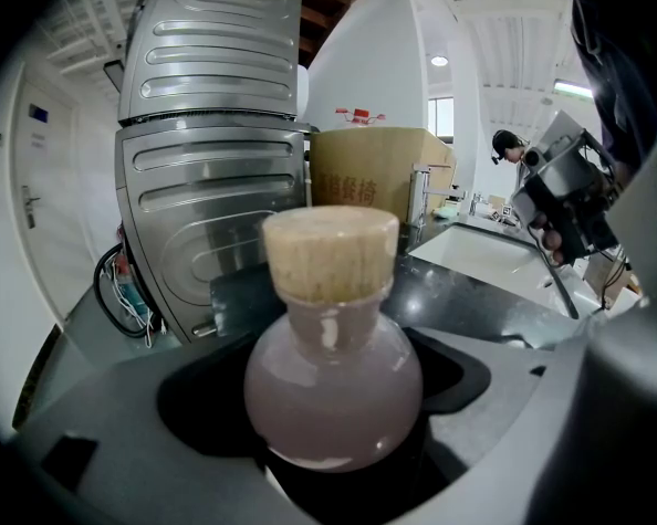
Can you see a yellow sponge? no
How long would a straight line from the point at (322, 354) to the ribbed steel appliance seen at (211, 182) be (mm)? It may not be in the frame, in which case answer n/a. 460 millimetres
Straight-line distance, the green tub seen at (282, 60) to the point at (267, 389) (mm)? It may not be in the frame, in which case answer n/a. n/a
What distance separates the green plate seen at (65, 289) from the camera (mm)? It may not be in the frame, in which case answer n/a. n/a
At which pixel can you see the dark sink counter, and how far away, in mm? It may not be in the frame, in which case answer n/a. (456, 293), 169 millimetres
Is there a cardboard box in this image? yes
